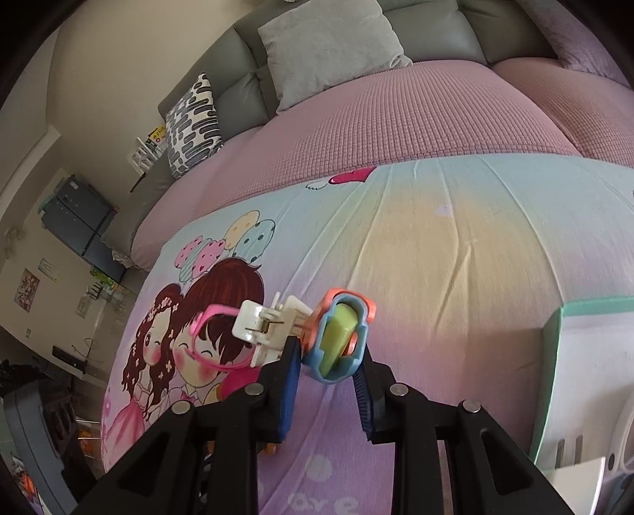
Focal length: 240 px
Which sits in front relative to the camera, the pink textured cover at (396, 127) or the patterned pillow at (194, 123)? pink textured cover
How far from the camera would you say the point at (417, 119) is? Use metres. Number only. 0.250
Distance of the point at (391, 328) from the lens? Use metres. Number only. 0.138
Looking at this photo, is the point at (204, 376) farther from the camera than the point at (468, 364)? yes
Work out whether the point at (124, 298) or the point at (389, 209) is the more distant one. point at (124, 298)
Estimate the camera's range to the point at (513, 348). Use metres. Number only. 0.094
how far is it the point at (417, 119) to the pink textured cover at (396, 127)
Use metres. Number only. 0.032
